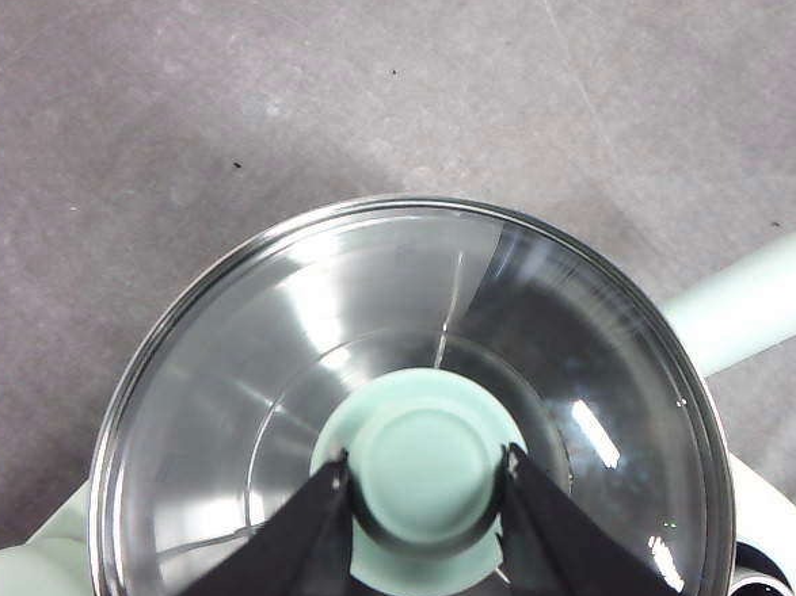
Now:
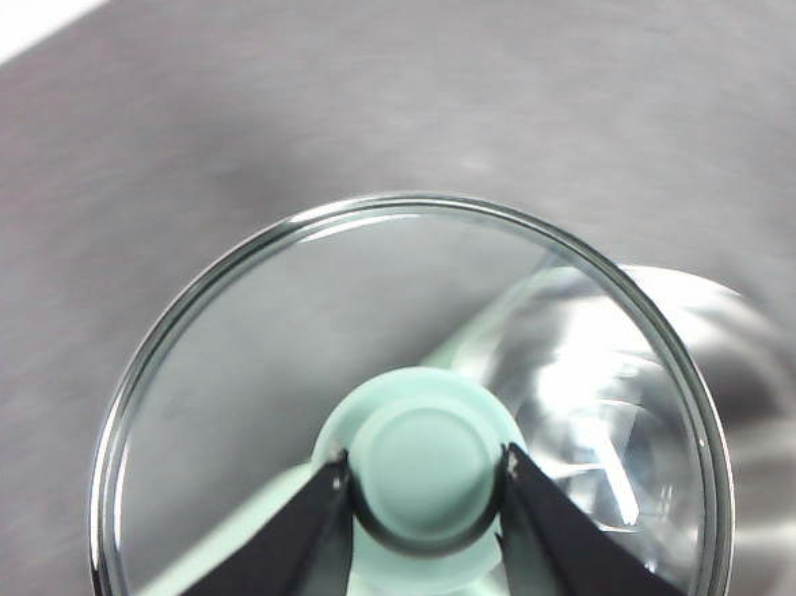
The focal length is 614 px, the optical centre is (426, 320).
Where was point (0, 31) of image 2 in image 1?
out of view
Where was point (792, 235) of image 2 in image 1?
[666, 144]
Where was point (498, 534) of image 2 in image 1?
moved
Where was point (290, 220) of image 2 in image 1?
moved
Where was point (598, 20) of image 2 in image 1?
out of view
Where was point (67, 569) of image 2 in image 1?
out of view
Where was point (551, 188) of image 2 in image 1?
[369, 126]
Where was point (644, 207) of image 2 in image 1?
[486, 135]
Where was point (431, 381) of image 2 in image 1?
moved
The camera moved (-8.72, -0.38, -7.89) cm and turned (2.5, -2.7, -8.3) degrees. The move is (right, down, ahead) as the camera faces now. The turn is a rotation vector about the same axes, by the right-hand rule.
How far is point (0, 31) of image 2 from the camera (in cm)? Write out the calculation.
In image 1: out of view, so can't triangulate
Estimated depth ~ 42.4 cm
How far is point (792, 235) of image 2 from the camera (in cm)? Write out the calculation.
In image 1: (666, 144)
Lens distortion: small
Corrected for the turn = (666, 144) rotated by (-2.5, 2.7, 8.3) degrees = (719, 208)
Disparity in x = 719 - 792 = -73 px
Pixels from centre = 719 - 426 = 293 px
Depth = (focal length * move right - pixels from centre * move ahead) / disparity = (614 * (-8.72) - 293 * (-7.89)) / (-73) = (-5354.08 - (-2311.77)) / (-73) = -3042.31 / (-73) = 41.7 cm
